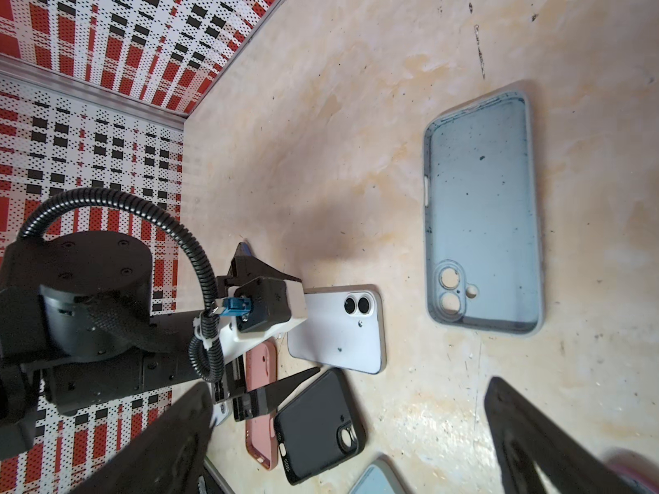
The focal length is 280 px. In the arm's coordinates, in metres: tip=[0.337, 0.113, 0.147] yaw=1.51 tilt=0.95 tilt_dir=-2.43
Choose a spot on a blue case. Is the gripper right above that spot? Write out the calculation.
Blue case: at (484, 209)
Going straight down, the gripper lands at: (481, 342)
Gap right in the image ≈ 0.010 m
Gap up in the image ≈ 0.086 m
Image right, in the arm's axes = (cos(yaw), sin(yaw)) = (cos(1.51), sin(1.51)) = (0.061, 0.998)
Image up, in the arm's axes = (-sin(yaw), cos(yaw)) = (-0.998, 0.061)
Move = gap right · image right + gap up · image up = 0.010 · (0.061, 0.998) + 0.086 · (-0.998, 0.061) = (-0.085, 0.015) m
Target = tip + move = (0.337, 0.113) + (-0.085, 0.015) = (0.252, 0.128) m
Distance to move = √((-0.085)² + 0.015²) = 0.086 m
Lined up (within 0.02 m)? 0.086 ≥ 0.02, so no
